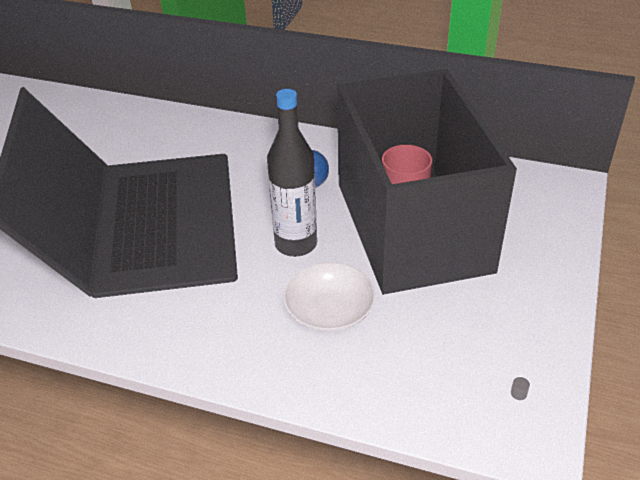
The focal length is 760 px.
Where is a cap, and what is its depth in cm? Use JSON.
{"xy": [520, 388], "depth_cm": 106.4}
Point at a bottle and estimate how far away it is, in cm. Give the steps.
Position in the image: (292, 182)
Edges: (268, 174), (314, 171)
Apparent size = sqrt((314 - 268)**2 + (174 - 171)**2) = 46 px
Actual size ~ 7.4 cm
Depth = focal length * actual size / apparent size = 760 * 7.4 / 46 = 122.3 cm
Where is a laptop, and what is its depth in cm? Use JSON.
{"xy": [114, 211], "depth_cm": 139.2}
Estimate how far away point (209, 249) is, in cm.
131.0
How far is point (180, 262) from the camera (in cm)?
128.8
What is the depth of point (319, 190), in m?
1.441
